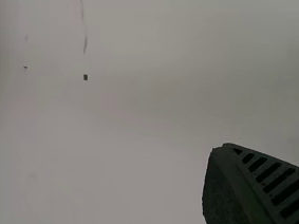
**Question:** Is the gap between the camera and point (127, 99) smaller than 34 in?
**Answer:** Yes

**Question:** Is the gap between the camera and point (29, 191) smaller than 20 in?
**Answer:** Yes

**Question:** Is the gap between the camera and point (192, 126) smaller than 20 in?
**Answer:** Yes

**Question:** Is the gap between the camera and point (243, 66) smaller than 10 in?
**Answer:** No

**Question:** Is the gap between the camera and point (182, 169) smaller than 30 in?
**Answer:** Yes

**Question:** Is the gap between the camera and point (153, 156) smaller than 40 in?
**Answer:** Yes

